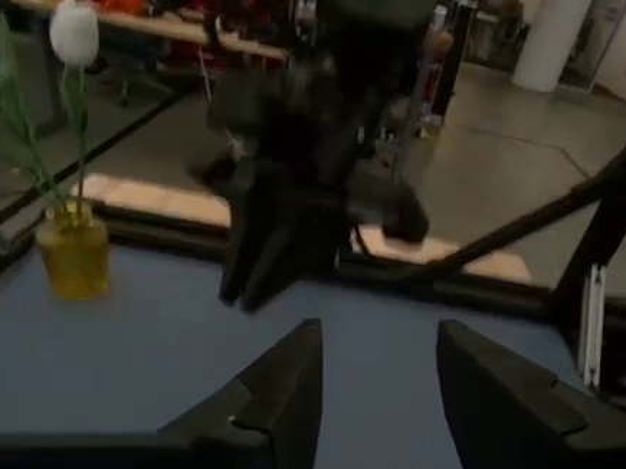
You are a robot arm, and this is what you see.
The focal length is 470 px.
**wondering how long the yellow vase is
(Unit: cm) Tell me briefly.**
11.1 cm end to end.

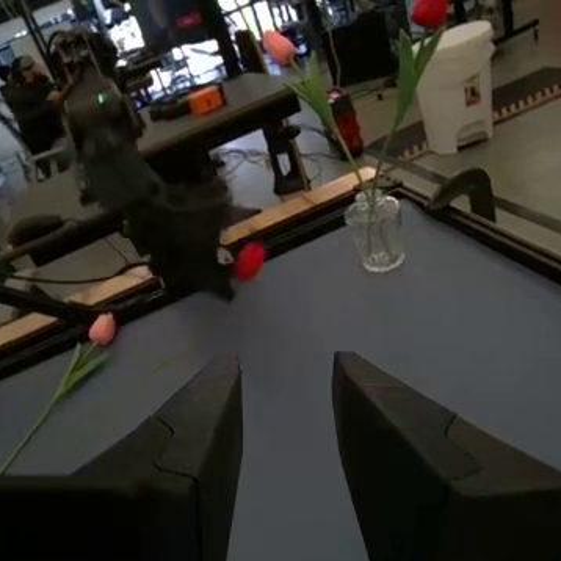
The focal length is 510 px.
**wondering how long the vase is
(Unit: cm) Tell me briefly.**
10.0 cm end to end.

